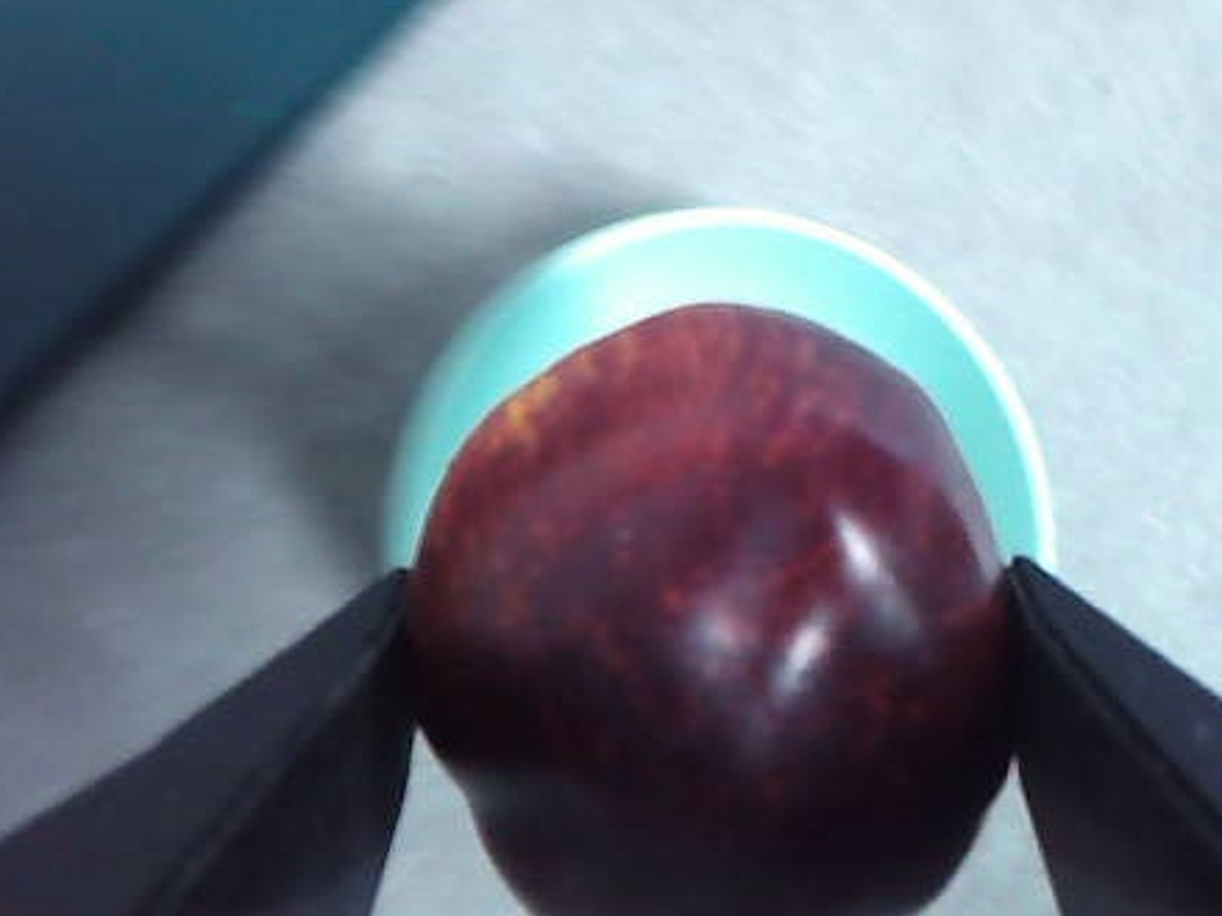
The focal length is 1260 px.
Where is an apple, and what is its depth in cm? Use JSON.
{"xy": [711, 613], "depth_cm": 10.2}
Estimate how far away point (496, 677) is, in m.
0.106
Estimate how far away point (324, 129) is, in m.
0.290
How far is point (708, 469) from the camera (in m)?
0.106
